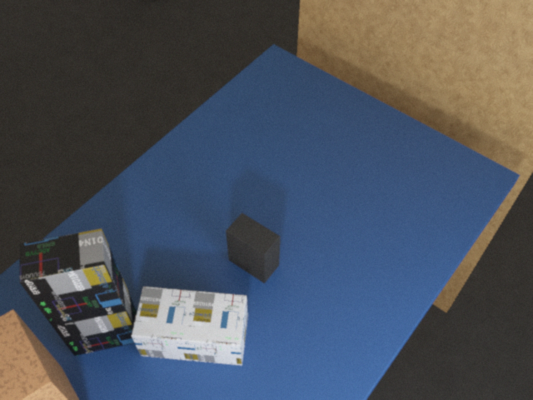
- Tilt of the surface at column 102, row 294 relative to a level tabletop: 90°
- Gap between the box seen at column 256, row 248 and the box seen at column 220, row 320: 5.8 cm
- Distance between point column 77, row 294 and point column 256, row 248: 24.4 cm
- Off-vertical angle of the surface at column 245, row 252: 0°
